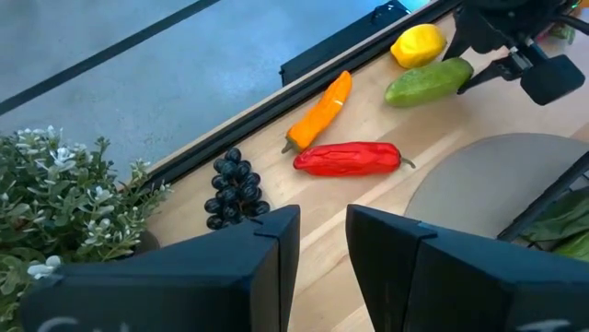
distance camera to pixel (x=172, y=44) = 1.45m
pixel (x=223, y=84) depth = 1.35m
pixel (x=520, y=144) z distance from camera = 0.38m
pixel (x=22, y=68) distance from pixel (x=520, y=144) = 1.94m
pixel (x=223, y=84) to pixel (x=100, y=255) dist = 1.25m
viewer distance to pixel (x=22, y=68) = 1.40m
